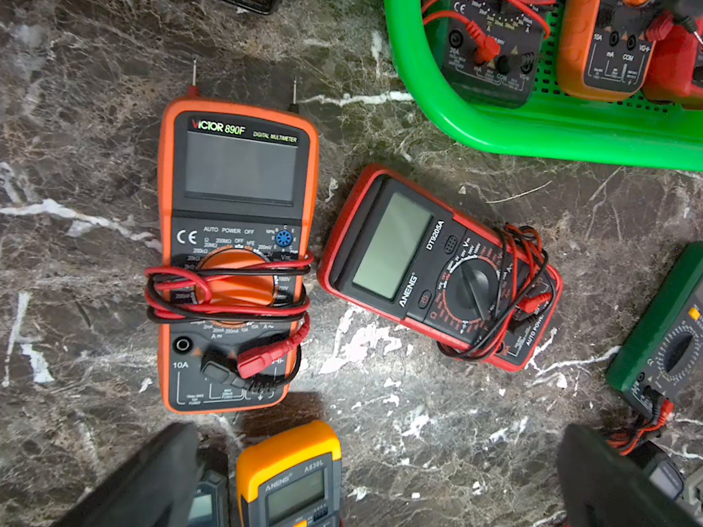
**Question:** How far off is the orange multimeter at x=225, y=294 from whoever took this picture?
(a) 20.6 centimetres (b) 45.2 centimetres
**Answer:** a

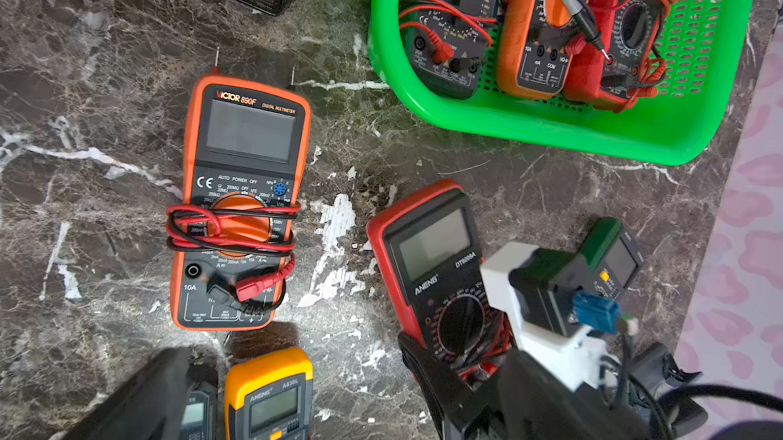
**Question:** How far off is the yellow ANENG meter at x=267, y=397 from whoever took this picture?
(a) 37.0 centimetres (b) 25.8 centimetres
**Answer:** b

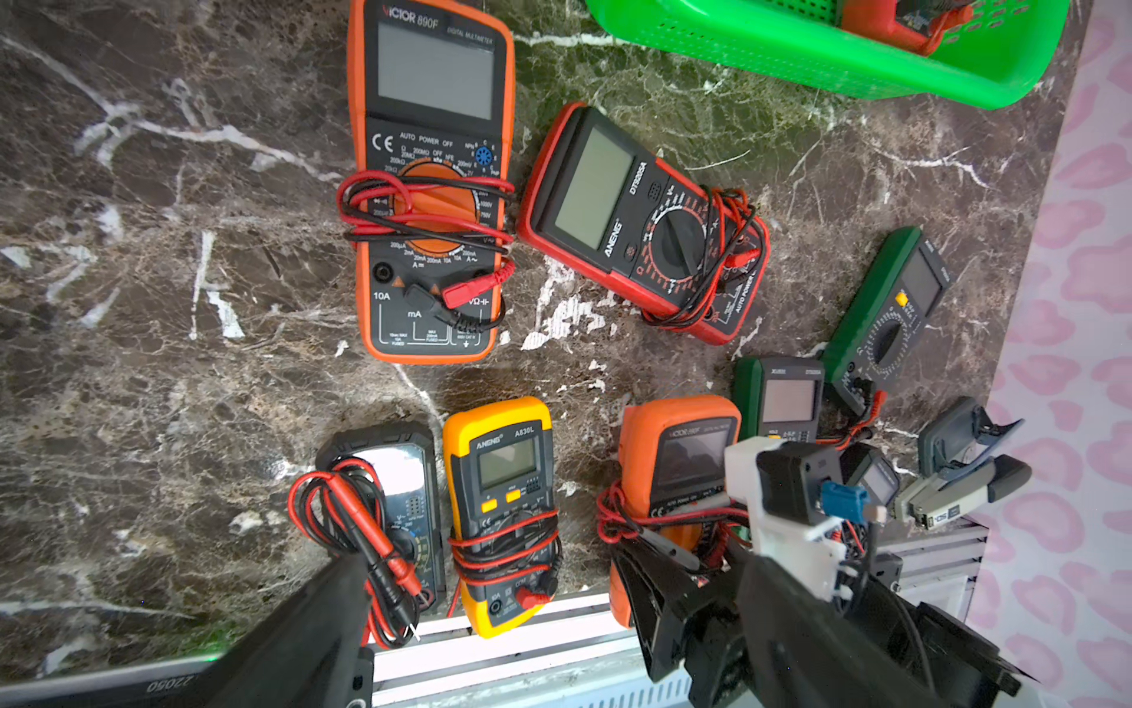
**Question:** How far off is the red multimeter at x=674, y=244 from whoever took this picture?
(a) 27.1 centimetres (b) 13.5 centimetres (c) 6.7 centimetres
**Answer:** a

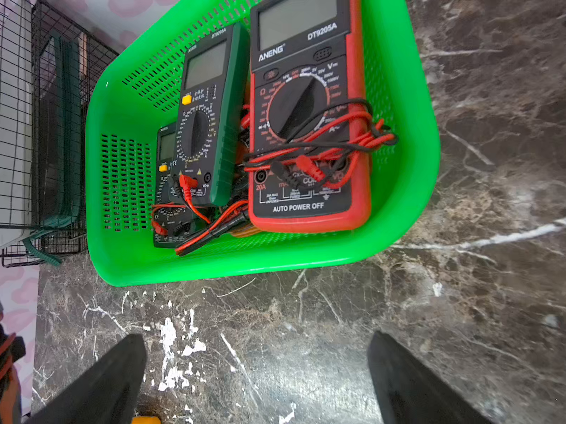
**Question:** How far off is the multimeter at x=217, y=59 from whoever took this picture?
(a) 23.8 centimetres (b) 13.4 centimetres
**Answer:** a

